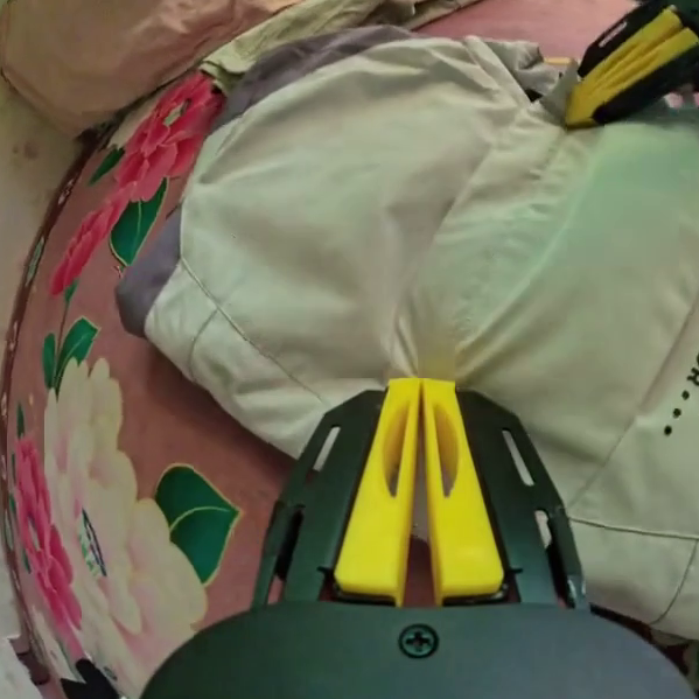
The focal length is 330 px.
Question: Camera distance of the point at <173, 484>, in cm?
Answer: approx. 31.5 centimetres

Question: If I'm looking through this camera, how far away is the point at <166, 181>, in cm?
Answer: approx. 49.6 centimetres

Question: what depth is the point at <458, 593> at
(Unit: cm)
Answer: approx. 5.2 centimetres

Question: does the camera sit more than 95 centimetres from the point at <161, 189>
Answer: no

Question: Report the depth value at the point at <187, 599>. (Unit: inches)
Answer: approx. 11.1 inches

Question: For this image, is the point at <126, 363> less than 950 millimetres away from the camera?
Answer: yes

